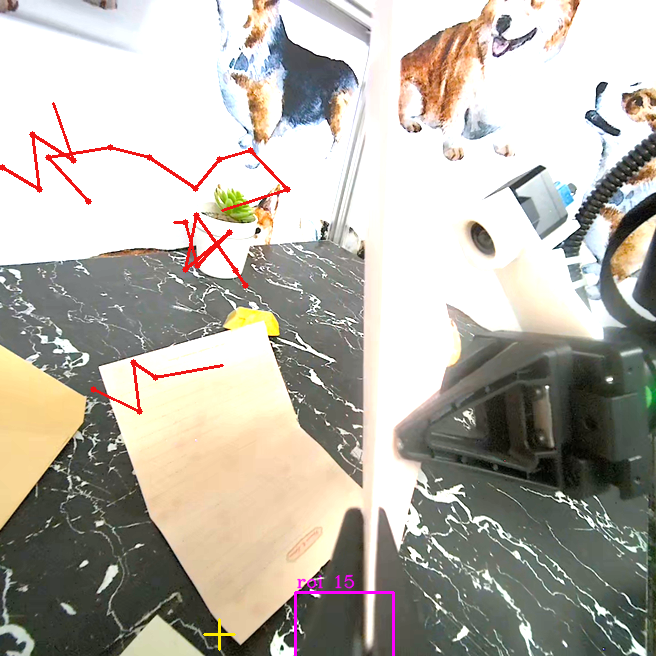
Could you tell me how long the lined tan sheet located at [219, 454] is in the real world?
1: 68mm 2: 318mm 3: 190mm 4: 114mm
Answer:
3: 190mm
